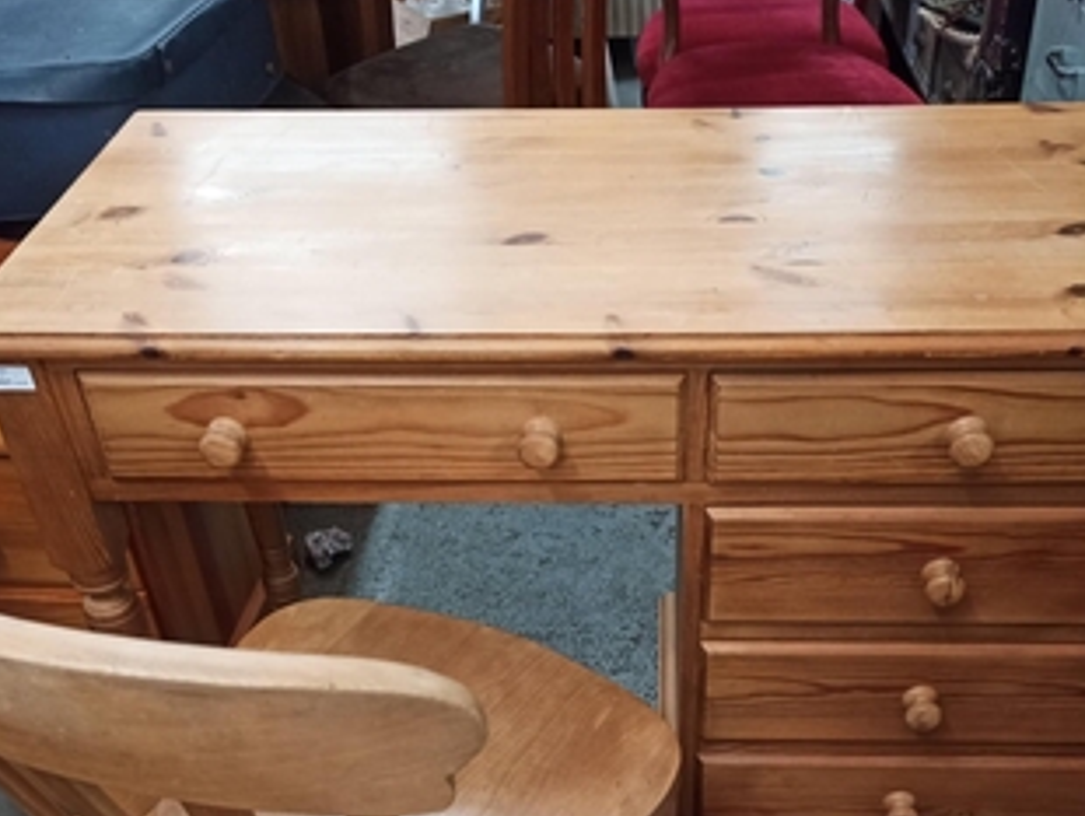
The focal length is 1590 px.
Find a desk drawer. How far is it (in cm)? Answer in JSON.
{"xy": [393, 432], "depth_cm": 128.7}
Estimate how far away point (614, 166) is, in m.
1.445
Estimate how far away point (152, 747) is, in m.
0.851
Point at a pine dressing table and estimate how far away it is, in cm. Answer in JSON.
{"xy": [715, 369], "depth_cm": 124.7}
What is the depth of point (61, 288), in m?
1.283
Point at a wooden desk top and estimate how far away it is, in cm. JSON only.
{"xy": [631, 239], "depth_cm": 133.4}
